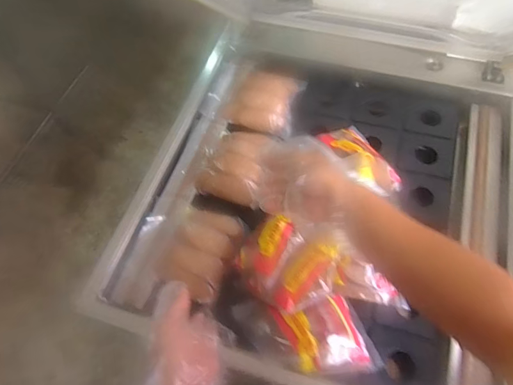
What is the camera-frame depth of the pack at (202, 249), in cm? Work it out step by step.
Edge pixels: (230, 216), (192, 298)
Physical size parallel to the image plane: about 13.4 cm
Size in pixels = sqrt((230 - 192)^2 + (298 - 216)^2) = 90 px
Focal length: about 380 px
Distance from the camera = focal length * physical size / size in pixels = 380 * 13.4 / 90 = 56.6 cm
